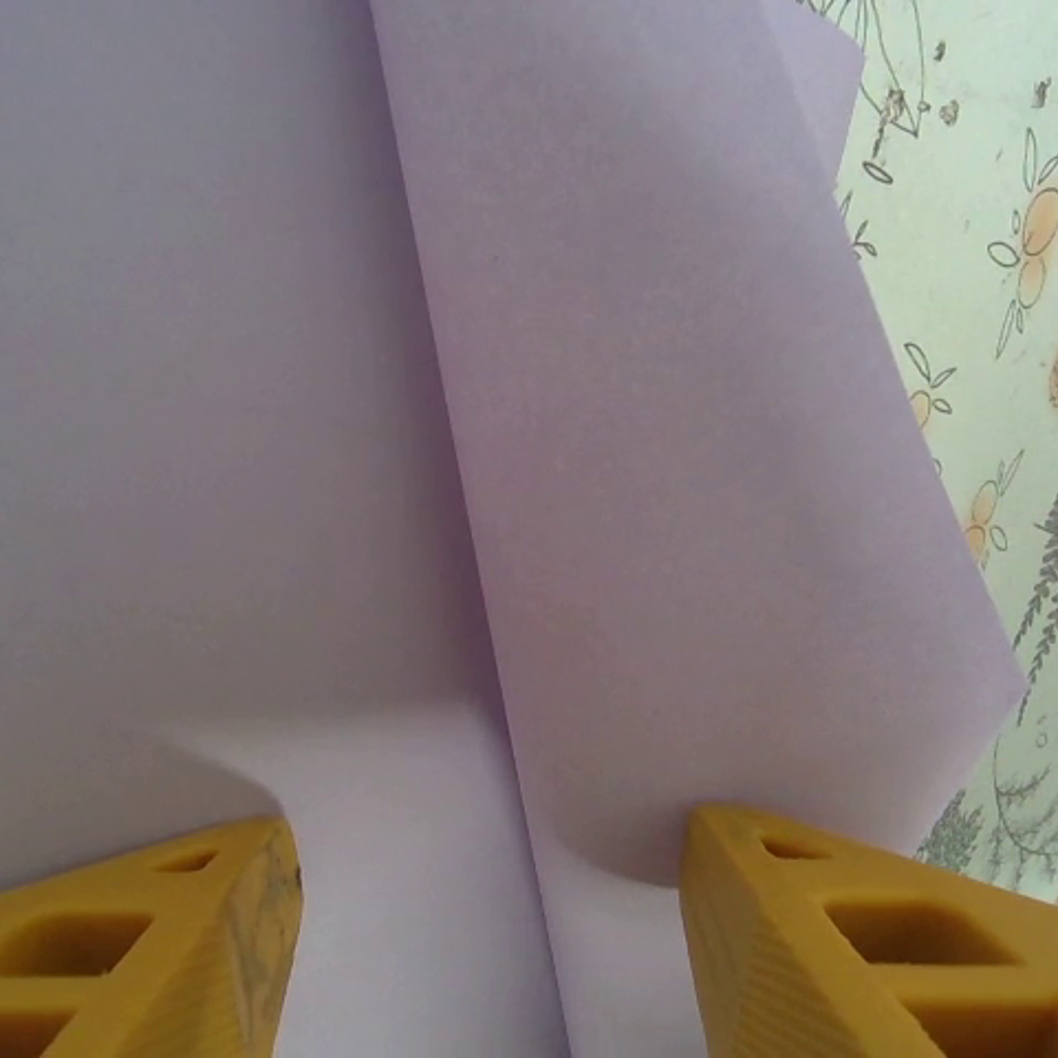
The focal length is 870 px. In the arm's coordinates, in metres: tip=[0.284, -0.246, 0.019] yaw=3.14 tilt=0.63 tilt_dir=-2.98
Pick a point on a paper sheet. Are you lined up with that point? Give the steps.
Paper sheet: at (737, 607)
Going straight down, the gripper lands at: (434, 806)
Gap right in the picture ≈ 0.024 m
Gap up in the picture ≈ 0.026 m
Picture right, in the arm's axes = (cos(yaw), sin(yaw)) = (cos(3.14), sin(3.14)) = (-1.000, 0.002)
Picture up, in the arm's axes = (-sin(yaw), cos(yaw)) = (-0.002, -1.000)
Move = gap right × picture right + gap up × picture up = 0.024 × (-1.000, 0.002) + 0.026 × (-0.002, -1.000) = (-0.024, -0.026) m
New position = tip + move = (0.284, -0.246) + (-0.024, -0.026) = (0.260, -0.272) m
Distance to move = √((-0.024)² + (-0.026)²) = 0.035 m
Lined up (within 0.02 m)? 0.035 ≥ 0.02, so no
